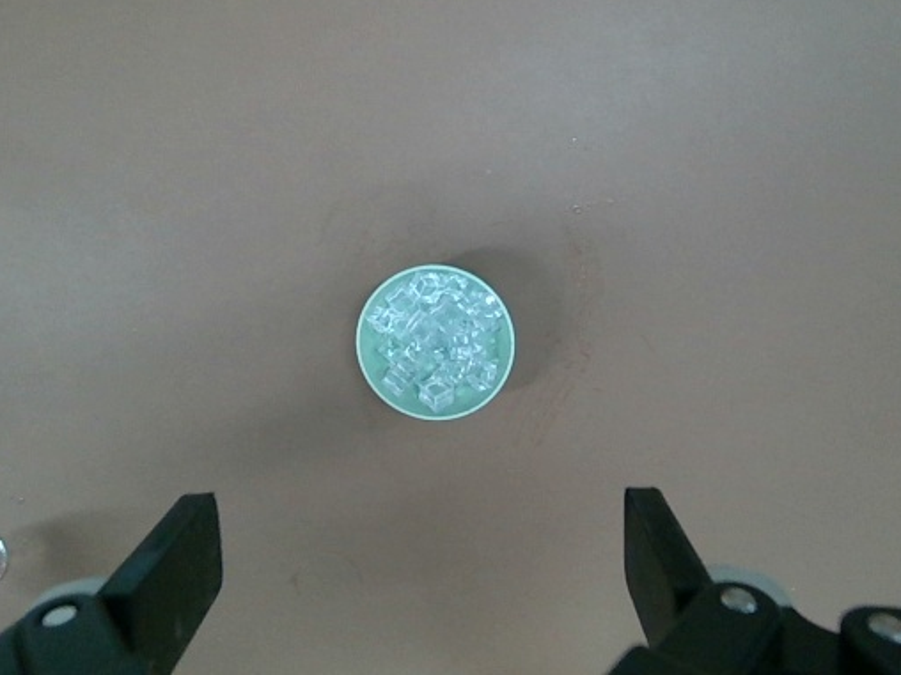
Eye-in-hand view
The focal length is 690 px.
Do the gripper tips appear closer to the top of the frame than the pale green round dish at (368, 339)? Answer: no
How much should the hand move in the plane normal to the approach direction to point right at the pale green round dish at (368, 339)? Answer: 7.1cm left, 6.3cm down
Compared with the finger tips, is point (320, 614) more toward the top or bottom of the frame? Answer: bottom
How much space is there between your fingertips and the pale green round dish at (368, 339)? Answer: about 43.0cm
